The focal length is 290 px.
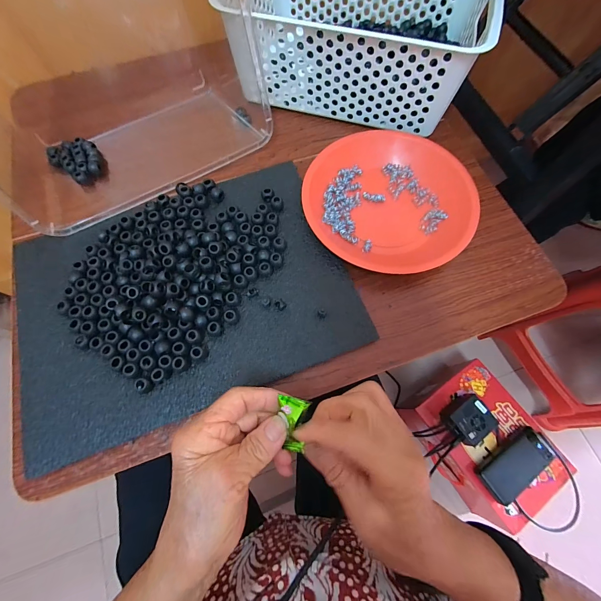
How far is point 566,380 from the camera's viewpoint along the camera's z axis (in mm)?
855

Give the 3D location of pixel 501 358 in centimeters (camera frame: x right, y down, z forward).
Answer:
(57.0, 16.5, 82.8)

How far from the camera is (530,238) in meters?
0.345

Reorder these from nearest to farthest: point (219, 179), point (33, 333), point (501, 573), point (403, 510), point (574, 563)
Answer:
point (403, 510), point (501, 573), point (33, 333), point (219, 179), point (574, 563)

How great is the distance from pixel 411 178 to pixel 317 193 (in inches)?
4.94

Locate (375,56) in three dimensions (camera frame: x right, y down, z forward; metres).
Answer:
(0.082, -0.267, 0.320)

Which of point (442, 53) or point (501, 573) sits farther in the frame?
point (442, 53)

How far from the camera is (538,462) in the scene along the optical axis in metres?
0.586

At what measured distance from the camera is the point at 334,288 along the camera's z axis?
31.3cm

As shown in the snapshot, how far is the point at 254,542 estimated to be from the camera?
0.998ft

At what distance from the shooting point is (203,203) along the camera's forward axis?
1.137ft

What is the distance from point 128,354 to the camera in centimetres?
27.8

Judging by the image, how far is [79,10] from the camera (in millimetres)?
415

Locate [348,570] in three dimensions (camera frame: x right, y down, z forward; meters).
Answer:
(0.042, 0.235, 0.255)

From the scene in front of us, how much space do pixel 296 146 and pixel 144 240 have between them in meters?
0.235

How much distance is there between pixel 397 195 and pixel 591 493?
3.105 ft

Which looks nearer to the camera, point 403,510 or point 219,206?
point 403,510

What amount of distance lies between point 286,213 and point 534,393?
0.841m

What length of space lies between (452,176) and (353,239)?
144 mm

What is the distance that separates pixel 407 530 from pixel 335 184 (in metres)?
0.340

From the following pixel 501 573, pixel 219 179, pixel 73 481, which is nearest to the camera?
pixel 501 573

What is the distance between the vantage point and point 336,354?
29.4 cm

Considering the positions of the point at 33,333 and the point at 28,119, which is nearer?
the point at 33,333
